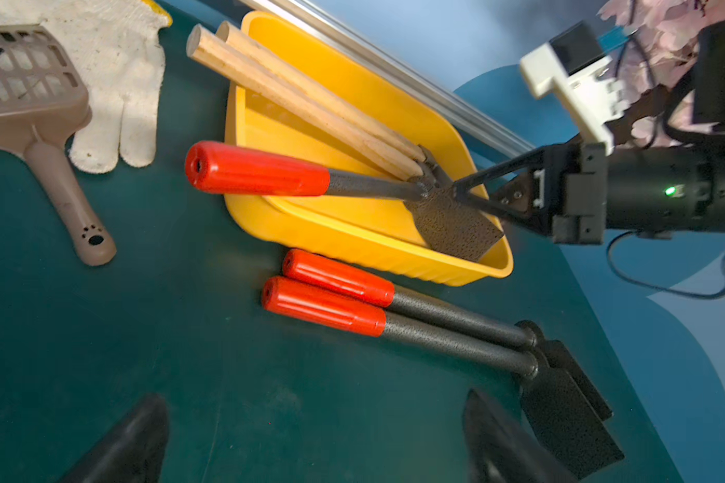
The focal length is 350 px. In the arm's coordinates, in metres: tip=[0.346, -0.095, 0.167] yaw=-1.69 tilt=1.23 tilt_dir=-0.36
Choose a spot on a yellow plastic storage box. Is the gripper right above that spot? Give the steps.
Yellow plastic storage box: pixel (362, 249)
Where the gripper would land: (163, 453)
Gap right in the picture ≈ 0.126 m
Gap up in the picture ≈ 0.145 m
Picture right, in the arm's axes = (cos(yaw), sin(yaw)) = (cos(-1.69), sin(-1.69)) = (-0.119, -0.993)
Picture up, in the arm's axes = (-sin(yaw), cos(yaw)) = (0.993, -0.119)
Move = gap right × picture right + gap up × picture up = 0.126 × (-0.119, -0.993) + 0.145 × (0.993, -0.119) = (0.129, -0.142) m
Target = tip + move = (0.346, -0.095) + (0.129, -0.142) = (0.475, -0.237) m
Length of the move = √(0.129² + (-0.142)²) = 0.192 m
Lined up (within 0.02 m)? 0.192 ≥ 0.02, so no
